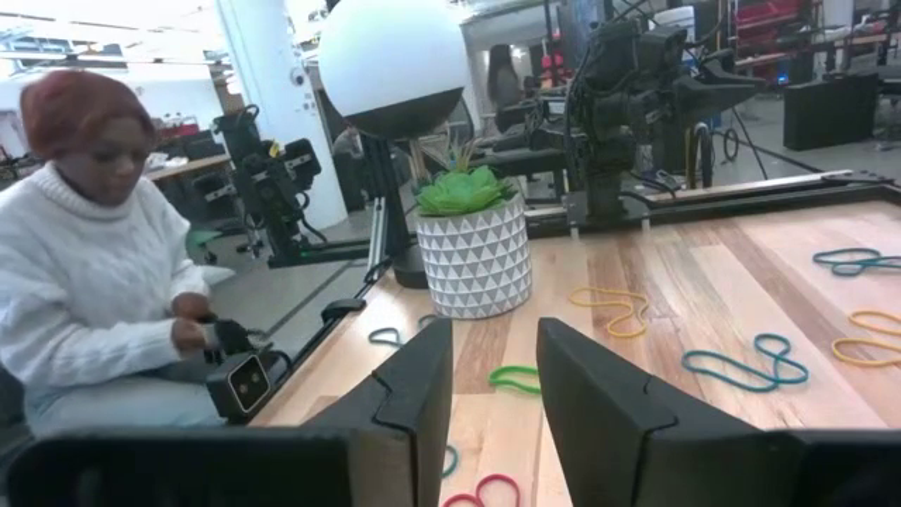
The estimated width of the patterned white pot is 123 millimeters.
